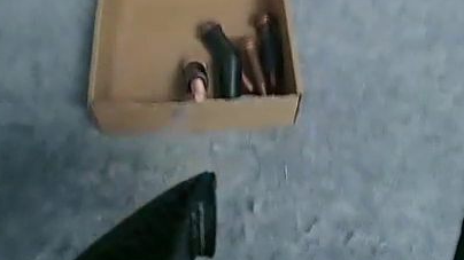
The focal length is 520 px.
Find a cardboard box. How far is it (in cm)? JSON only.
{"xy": [146, 5], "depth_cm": 46.4}
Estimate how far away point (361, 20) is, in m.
0.47
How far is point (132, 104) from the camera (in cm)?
36.1
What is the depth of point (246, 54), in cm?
43.1
